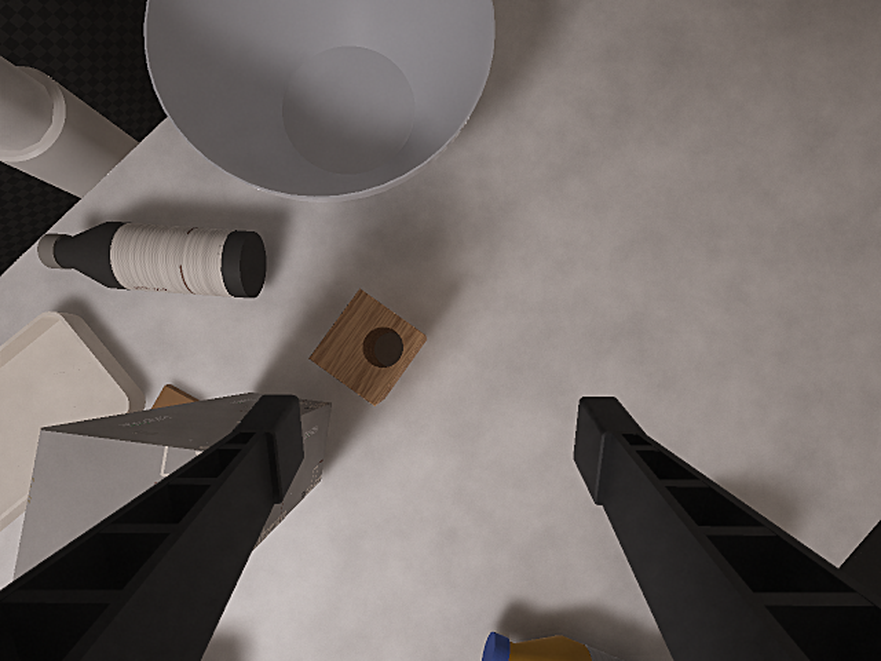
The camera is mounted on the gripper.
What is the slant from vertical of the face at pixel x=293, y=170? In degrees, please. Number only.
37

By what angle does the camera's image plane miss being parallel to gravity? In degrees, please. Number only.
86

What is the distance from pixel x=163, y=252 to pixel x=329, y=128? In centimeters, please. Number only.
18.3

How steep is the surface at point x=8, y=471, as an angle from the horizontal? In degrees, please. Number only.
0

